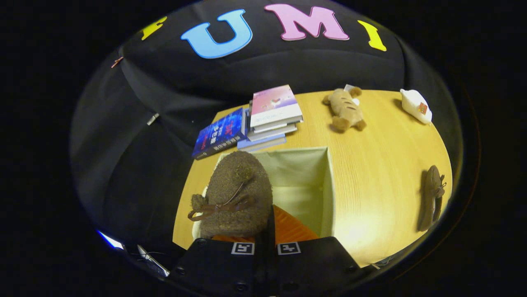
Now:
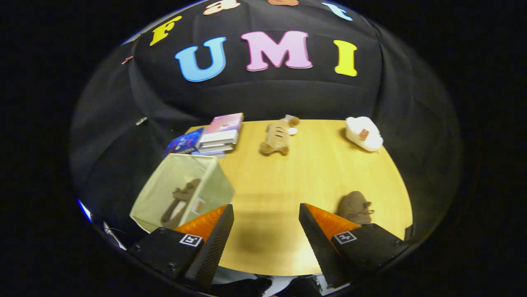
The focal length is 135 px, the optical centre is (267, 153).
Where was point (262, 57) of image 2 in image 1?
[297, 27]
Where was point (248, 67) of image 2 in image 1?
[283, 36]
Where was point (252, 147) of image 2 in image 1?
[318, 125]
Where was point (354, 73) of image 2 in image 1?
[384, 48]
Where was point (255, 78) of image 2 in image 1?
[293, 47]
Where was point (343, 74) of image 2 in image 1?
[376, 48]
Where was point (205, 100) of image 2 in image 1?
[232, 77]
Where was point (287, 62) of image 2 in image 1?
[325, 33]
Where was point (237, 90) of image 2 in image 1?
[273, 61]
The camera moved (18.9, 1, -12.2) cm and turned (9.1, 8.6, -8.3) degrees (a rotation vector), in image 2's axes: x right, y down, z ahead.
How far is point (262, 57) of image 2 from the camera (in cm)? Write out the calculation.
Match in image 1: (297, 27)
Lens distortion: too large to triangulate
Estimated depth: about 53.7 cm
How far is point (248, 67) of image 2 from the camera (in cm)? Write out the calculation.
Match in image 1: (283, 36)
Lens distortion: too large to triangulate
Estimated depth: about 57.7 cm
